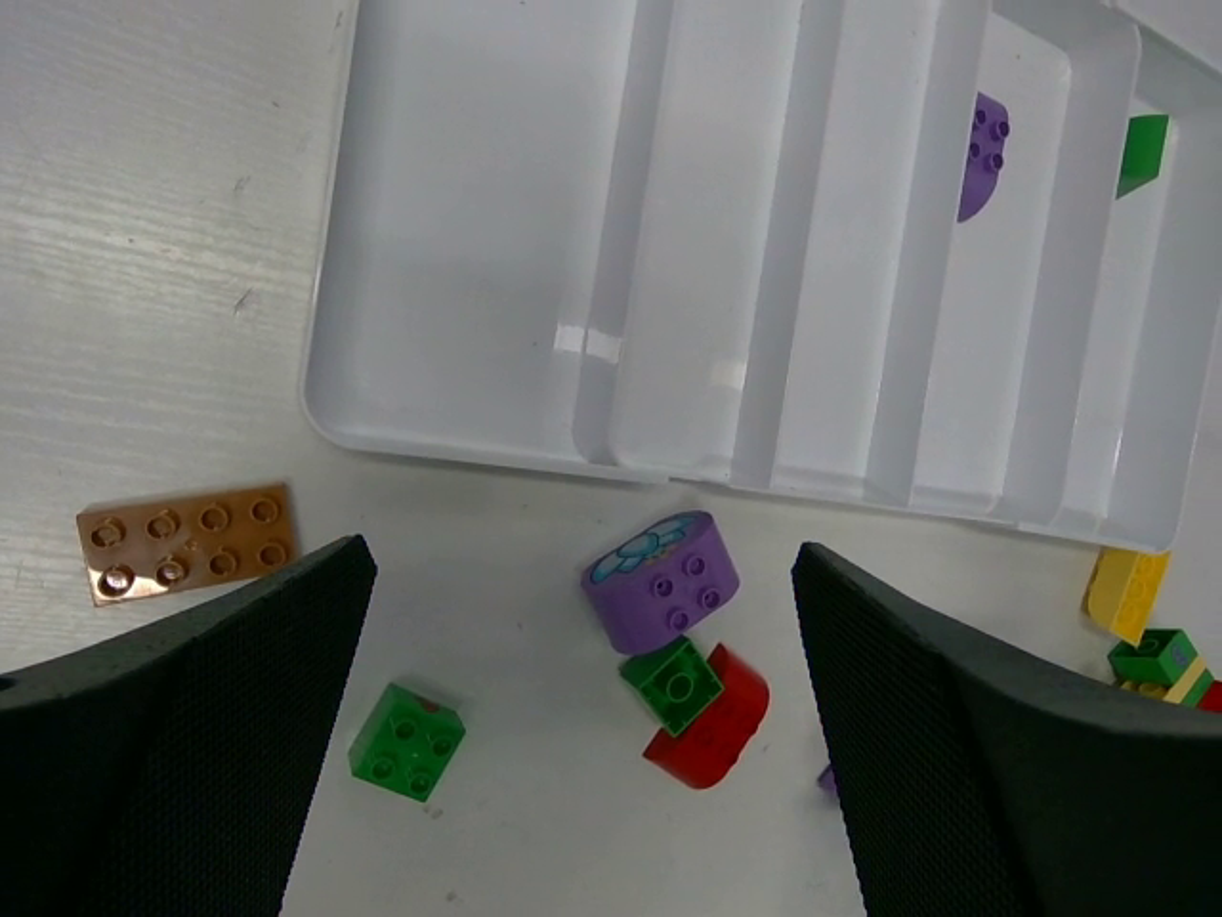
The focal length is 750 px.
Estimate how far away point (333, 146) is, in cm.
25.4
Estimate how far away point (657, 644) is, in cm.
29.8
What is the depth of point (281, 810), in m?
0.11
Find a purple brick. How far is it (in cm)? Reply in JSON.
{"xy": [669, 577], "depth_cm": 29.2}
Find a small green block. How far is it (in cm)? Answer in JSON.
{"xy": [405, 746], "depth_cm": 27.8}
